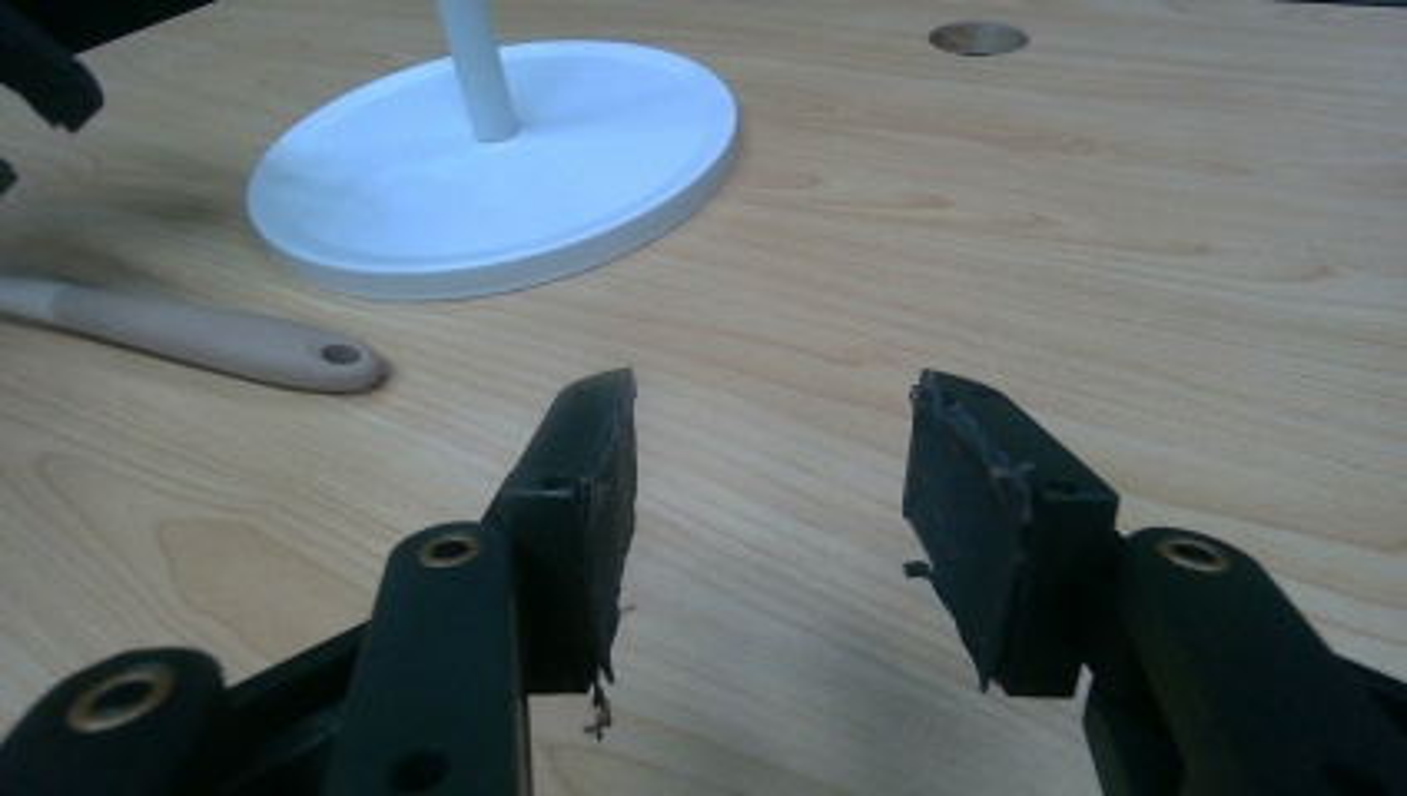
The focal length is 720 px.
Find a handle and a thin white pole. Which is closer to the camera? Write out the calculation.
Handle: pixel (290, 356), depth ≈ 21.6 cm
Thin white pole: pixel (496, 117), depth ≈ 30.6 cm
Depths: 21.6 < 30.6
Answer: handle
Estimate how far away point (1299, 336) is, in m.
0.206
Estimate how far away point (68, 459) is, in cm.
21.1
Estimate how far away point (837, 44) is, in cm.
38.5
